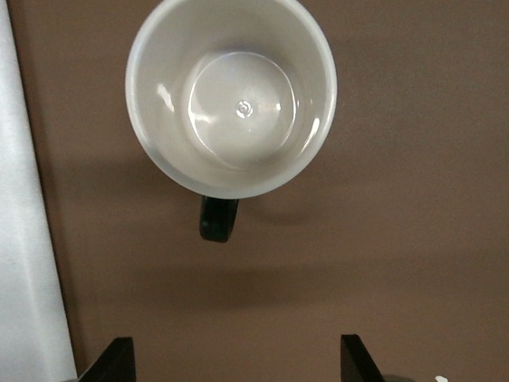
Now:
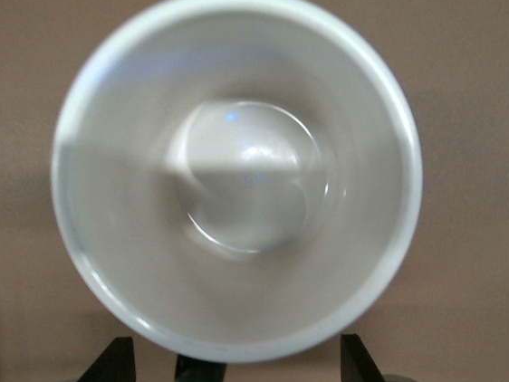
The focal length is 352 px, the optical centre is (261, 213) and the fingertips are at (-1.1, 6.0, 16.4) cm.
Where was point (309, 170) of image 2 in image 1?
[285, 101]
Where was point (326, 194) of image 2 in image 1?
[297, 117]
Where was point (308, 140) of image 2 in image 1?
[283, 79]
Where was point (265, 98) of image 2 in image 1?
[250, 48]
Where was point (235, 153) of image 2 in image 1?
[230, 90]
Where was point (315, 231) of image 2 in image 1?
[290, 144]
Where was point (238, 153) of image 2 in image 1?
[232, 90]
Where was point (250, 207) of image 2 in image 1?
[243, 129]
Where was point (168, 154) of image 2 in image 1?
[183, 93]
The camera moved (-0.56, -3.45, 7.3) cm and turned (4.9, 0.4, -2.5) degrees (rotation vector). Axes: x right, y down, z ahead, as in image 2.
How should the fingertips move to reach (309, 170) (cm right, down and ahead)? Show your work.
Same point in image 1: (285, 101)
Lens distortion: small
With the camera's turn undone = (285, 101) rotated by (-4.9, -0.4, 2.5) degrees = (286, 134)
Shift in y = 134 - 170 = -36 px
Pixels from centre = 134 - 213 = -79 px
Depth = (focal length * move down - pixels from centre * move ahead) / shift = (352 * (-3.45) - (-79) * 7.3) / (-36) = (-1214.4 - (-576.7)) / (-36) = -637.7 / (-36) = 17.7 cm
Right of the camera = (x - centre x) * depth / focal length = (309 - 261) * 17.7 / 352 = 2.4 cm
Down from the camera = (y - centre y) * depth / focal length = (170 - 213) * 17.7 / 352 = -2.2 cm
From the fingertips = (right, down, depth) - fingertips = (2.4, -2.2, 17.7) - (-1.1, 6.0, 16.4) = (3.5, -8.2, 1.3) cm
Would the fingertips close on that exact spot? no
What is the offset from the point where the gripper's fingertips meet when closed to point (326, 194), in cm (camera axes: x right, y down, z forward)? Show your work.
Same point in image 1: (297, 117)
Lens distortion: small
With the camera's turn undone = (297, 117) rotated by (-4.9, -0.4, 2.5) degrees = (297, 150)
Shift in y = 150 - 194 = -44 px
Pixels from centre = 150 - 213 = -63 px
Depth = (focal length * move down - pixels from centre * move ahead) / shift = (352 * (-3.45) - (-63) * 7.3) / (-44) = (-1214.4 - (-459.9)) / (-44) = -754.5 / (-44) = 17.1 cm
Right of the camera = (x - centre x) * depth / focal length = (326 - 261) * 17.1 / 352 = 3.2 cm
Down from the camera = (y - centre y) * depth / focal length = (194 - 213) * 17.1 / 352 = -0.9 cm
From the fingertips = (right, down, depth) - fingertips = (3.2, -0.9, 17.1) - (-1.1, 6.0, 16.4) = (4.3, -6.9, 0.7) cm
Would the fingertips close on that exact spot? no
